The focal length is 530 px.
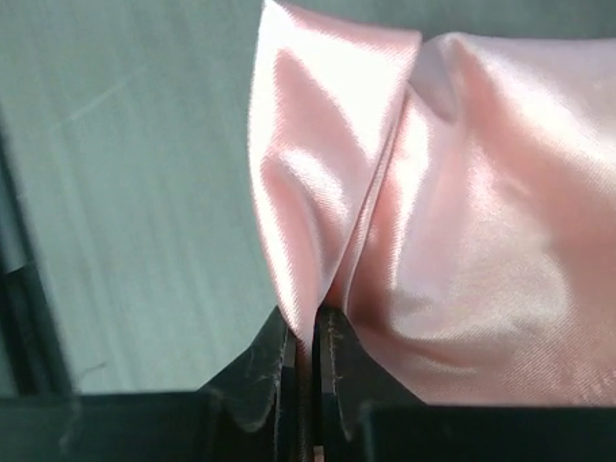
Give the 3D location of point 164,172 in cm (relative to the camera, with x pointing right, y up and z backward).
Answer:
(-4.8, 2.0, -18.1)

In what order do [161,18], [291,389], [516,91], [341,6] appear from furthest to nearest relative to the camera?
[161,18] → [341,6] → [516,91] → [291,389]

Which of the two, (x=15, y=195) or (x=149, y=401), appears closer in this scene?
(x=149, y=401)

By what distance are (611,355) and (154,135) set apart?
149 millimetres

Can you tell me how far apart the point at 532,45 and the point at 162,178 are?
0.393 ft

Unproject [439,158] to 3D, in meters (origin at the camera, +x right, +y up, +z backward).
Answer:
(0.030, 0.016, -0.122)

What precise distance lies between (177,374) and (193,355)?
11mm

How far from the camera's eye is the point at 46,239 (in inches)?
8.38

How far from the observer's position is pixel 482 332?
0.403 feet

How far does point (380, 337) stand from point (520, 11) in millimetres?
85

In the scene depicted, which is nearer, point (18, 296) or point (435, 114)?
point (435, 114)

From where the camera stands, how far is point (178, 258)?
0.181 m

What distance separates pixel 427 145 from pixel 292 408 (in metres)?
0.065

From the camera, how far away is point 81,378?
0.211 meters

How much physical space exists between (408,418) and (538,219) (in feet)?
0.315

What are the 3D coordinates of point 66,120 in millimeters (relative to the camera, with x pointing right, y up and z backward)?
(-90, 41, -201)

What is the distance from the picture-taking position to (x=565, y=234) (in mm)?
117

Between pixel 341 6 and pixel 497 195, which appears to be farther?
pixel 341 6

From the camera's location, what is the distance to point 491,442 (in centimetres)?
3.1

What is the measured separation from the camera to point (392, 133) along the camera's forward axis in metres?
0.120

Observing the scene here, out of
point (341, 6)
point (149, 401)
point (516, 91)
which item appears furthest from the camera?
point (341, 6)

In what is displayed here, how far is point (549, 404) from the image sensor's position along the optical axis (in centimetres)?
12.0

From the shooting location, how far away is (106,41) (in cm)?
18.7
